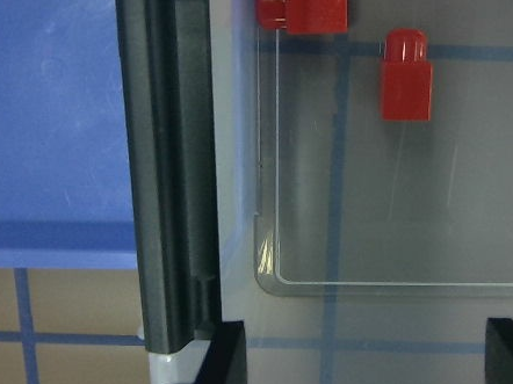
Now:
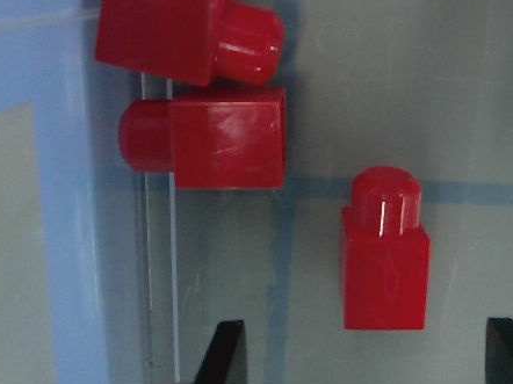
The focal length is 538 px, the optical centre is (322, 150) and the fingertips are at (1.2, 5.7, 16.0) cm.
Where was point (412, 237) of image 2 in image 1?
[421, 62]
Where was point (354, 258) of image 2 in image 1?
[388, 74]
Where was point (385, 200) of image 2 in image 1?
[406, 40]
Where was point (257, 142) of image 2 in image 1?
[333, 6]
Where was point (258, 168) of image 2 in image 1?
[333, 23]
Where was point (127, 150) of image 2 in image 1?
[260, 13]
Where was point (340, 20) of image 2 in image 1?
out of view
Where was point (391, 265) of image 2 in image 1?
[409, 78]
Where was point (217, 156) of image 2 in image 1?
[312, 14]
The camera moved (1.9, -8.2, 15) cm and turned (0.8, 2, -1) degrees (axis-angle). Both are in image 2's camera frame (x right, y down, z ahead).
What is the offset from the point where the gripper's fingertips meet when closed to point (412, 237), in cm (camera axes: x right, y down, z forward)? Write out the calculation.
In image 1: (421, 62)
Lens distortion: small
Corrected for the turn = (421, 62) rotated by (-0.8, -2, 1) degrees = (403, 72)
Disparity in y = 72 - 237 = -165 px
Pixels from centre = 72 - 150 = -78 px
Depth = (focal length * move down - pixels from centre * move ahead) / disparity = (538 * (-8.2) - (-78) * 15) / (-165) = (-4411.6 - (-1170)) / (-165) = -3241.6 / (-165) = 19.6 cm
Right of the camera = (x - centre x) * depth / focal length = (412 - 322) * 19.6 / 538 = 3.3 cm
Down from the camera = (y - centre y) * depth / focal length = (237 - 150) * 19.6 / 538 = 3.2 cm
Offset = (right, down, depth) - fingertips = (3.3, 3.2, 19.6) - (1.2, 5.7, 16.0) = (2.1, -2.5, 3.6) cm
Would closing now pinch that exact spot? no
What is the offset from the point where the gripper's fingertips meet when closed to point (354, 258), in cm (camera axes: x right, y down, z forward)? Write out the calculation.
In image 1: (388, 74)
Lens distortion: small
Corrected for the turn = (388, 74) rotated by (-0.8, -2, 1) degrees = (370, 83)
Disparity in y = 83 - 258 = -175 px
Pixels from centre = 83 - 150 = -67 px
Depth = (focal length * move down - pixels from centre * move ahead) / disparity = (538 * (-8.2) - (-67) * 15) / (-175) = (-4411.6 - (-1005)) / (-175) = -3406.6 / (-175) = 19.5 cm
Right of the camera = (x - centre x) * depth / focal length = (354 - 322) * 19.5 / 538 = 1.2 cm
Down from the camera = (y - centre y) * depth / focal length = (258 - 150) * 19.5 / 538 = 3.9 cm
Offset = (right, down, depth) - fingertips = (1.2, 3.9, 19.5) - (1.2, 5.7, 16.0) = (0.0, -1.8, 3.5) cm
Would closing now pinch that exact spot? no
